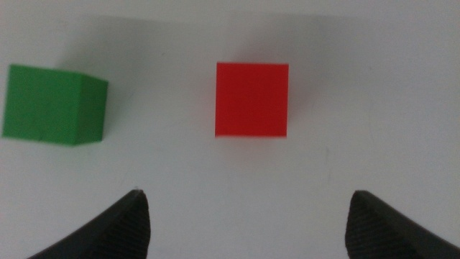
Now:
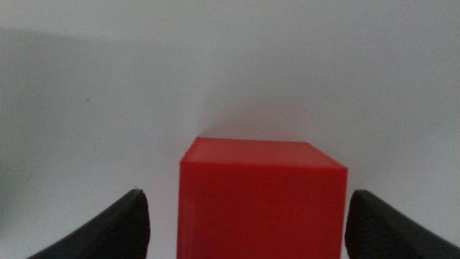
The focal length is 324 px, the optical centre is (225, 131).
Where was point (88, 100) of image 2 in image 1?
[159, 57]
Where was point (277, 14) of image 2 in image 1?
[257, 12]
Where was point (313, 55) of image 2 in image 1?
[276, 32]
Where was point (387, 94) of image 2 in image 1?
[315, 52]
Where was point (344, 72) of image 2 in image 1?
[293, 41]
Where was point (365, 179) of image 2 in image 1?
[306, 97]
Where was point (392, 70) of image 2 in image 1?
[317, 40]
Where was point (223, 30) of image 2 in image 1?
[230, 20]
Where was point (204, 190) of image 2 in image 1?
[225, 76]
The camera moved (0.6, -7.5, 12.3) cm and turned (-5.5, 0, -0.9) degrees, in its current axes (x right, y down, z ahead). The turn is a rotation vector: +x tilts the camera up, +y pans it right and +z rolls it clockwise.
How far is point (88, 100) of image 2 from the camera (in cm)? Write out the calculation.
In image 1: (159, 57)
Lens distortion: small
Without the rotation = (159, 57) rotated by (5.5, 0, 0.9) degrees = (159, 22)
Disparity in y = 22 - 100 = -78 px
Pixels from centre = 22 - 131 = -109 px
Depth = (focal length * move down - pixels from centre * move ahead) / disparity = (324 * (-7.5) - (-109) * 12.3) / (-78) = (-2430 - (-1340.7)) / (-78) = -1089.3 / (-78) = 14.0 cm
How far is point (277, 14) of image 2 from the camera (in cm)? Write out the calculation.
In image 1: (257, 12)
Lens distortion: small
Without the rotation = (257, 12) rotated by (5.5, 0, 0.9) degrees = (261, -24)
Disparity in y = -24 - 14 = -38 px
Pixels from centre = -24 - 131 = -155 px
Depth = (focal length * move down - pixels from centre * move ahead) / disparity = (324 * (-7.5) - (-155) * 12.3) / (-38) = (-2430 - (-1906.5)) / (-38) = -523.5 / (-38) = 13.8 cm
